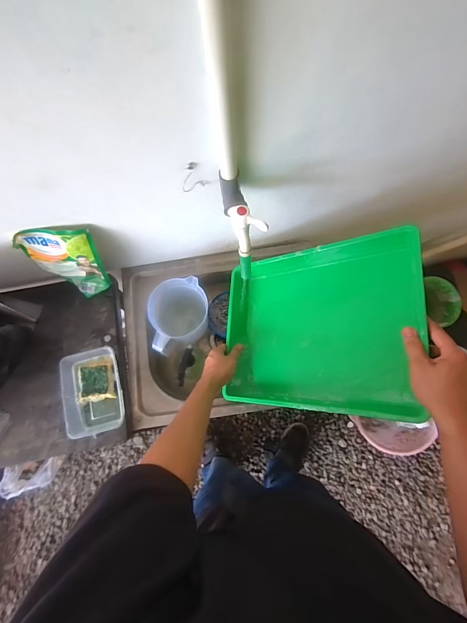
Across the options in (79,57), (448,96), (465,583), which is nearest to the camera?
(79,57)

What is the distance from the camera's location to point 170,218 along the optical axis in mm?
646

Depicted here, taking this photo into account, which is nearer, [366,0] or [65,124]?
[366,0]

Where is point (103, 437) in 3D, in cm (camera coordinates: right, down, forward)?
(-28.1, 27.4, 68.9)

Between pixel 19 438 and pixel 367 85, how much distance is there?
893mm

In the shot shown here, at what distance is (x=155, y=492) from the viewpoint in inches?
14.28

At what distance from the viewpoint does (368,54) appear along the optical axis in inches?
14.35

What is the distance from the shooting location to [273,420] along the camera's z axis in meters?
1.357

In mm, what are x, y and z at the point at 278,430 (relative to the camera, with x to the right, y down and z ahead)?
(192, 504, 1342)

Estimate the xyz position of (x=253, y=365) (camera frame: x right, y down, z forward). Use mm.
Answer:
(44, 121, 707)

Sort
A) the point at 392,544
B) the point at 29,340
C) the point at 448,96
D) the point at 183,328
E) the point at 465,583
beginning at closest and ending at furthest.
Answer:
the point at 465,583
the point at 448,96
the point at 29,340
the point at 183,328
the point at 392,544

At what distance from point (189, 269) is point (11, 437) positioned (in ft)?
1.783

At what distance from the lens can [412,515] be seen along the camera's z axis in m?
1.270

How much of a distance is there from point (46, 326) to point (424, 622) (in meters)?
0.841

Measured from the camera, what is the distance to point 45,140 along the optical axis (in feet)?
1.316

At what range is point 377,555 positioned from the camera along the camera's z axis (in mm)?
423

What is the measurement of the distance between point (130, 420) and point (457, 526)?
1.999 feet

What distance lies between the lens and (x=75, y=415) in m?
0.665

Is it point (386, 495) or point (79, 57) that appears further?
point (386, 495)

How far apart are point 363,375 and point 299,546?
284 millimetres

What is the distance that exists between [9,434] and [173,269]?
1.690ft

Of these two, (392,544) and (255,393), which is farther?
(392,544)

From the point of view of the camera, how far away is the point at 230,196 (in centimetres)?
52.5
